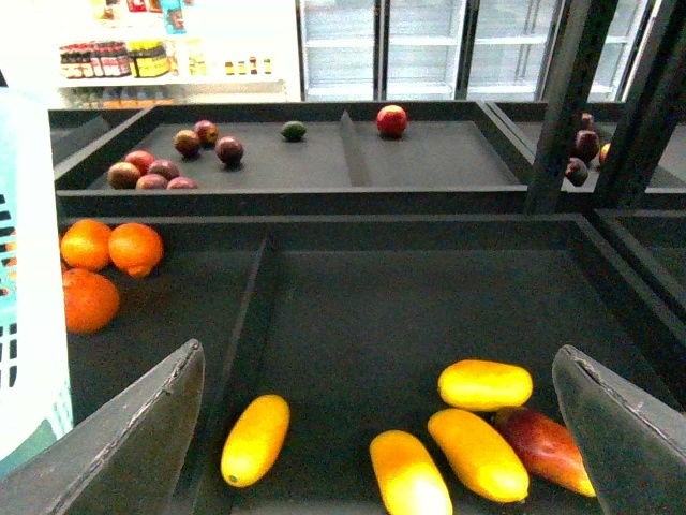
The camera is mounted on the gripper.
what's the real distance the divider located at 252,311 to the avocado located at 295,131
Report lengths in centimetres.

~88.6 cm

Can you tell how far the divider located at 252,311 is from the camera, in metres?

~0.665 m

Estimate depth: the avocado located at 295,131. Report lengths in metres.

~1.393 m

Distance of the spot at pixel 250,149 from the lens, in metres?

~1.344 m

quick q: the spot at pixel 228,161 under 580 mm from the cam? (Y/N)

N

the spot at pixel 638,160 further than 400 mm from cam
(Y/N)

Y

